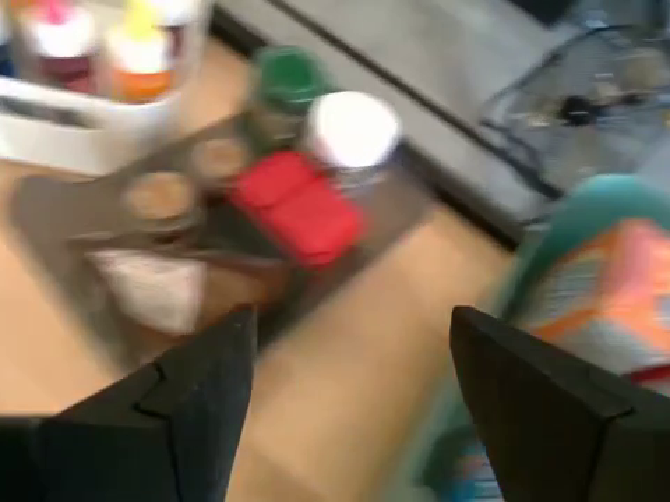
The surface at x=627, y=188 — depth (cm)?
27.8
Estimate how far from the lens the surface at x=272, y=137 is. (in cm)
26.3
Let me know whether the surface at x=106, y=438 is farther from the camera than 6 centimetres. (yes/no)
No
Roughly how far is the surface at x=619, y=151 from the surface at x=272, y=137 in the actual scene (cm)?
144.3
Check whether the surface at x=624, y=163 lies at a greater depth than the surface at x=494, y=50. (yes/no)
No
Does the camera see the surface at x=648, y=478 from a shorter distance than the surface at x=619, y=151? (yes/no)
Yes
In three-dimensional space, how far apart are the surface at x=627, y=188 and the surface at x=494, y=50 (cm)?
213.7
